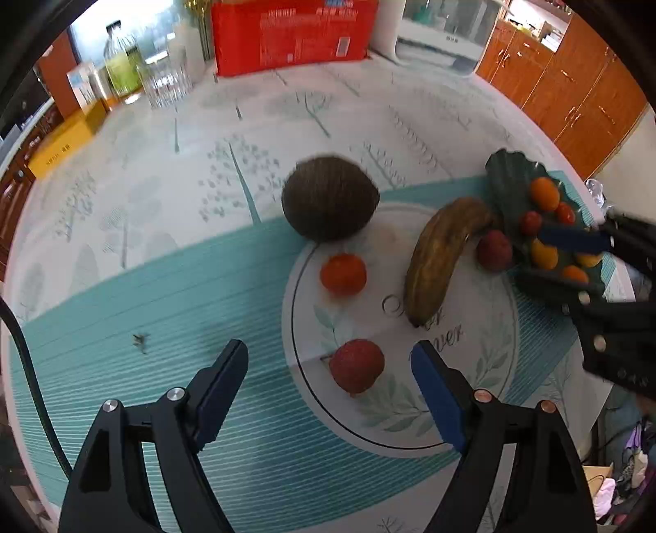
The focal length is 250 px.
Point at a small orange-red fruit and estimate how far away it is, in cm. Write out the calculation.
Pixel: (342, 273)
Endpoints: (321, 282), (366, 269)
Size in the image = √((366 - 321)² + (282 - 269)²) = 47 px
Physical size ≈ 3.0 cm
Distance = focal length · physical size / size in the image = 250 · 3.0 / 47 = 16.0 cm
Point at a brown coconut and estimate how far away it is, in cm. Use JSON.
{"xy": [330, 198], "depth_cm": 14.3}
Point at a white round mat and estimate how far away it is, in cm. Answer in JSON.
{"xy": [458, 361], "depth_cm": 16.3}
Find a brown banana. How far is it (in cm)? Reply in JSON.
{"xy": [443, 258], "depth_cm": 15.9}
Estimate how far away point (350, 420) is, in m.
0.143
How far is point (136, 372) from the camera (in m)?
0.137
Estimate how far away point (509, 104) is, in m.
0.394
